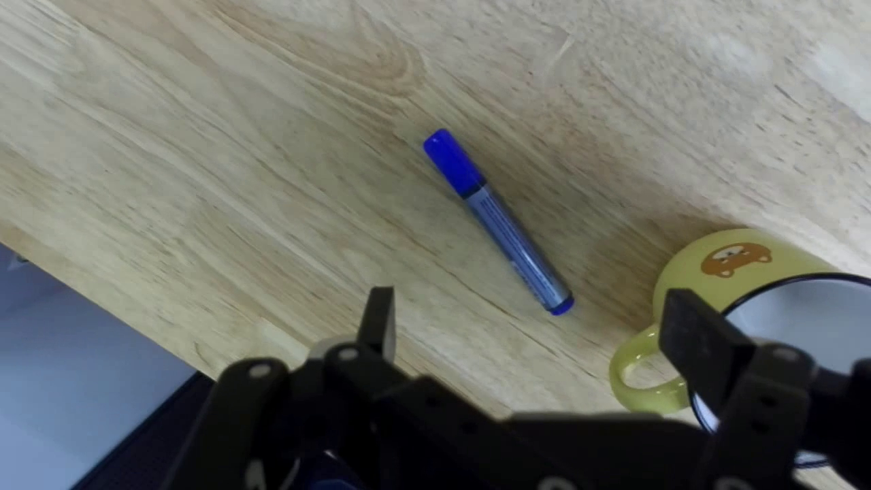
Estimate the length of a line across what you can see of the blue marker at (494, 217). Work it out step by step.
Real size ≈ 12.7 cm
Edge pixels: (432, 134), (566, 311)
Size in pixels = √((566 - 432)² + (311 - 134)²) = 222 px
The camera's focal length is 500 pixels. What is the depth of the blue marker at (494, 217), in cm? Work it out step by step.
Distance = focal length · real size / size in pixels = 500 · 12.7 / 222 = 28.6 cm
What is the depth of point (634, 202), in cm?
28.3
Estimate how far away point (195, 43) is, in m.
0.290
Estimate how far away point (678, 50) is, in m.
0.255
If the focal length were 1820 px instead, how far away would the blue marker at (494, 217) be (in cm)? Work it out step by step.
Distance = focal length · real size / size in pixels = 1820 · 12.7 / 222 = 104.1 cm
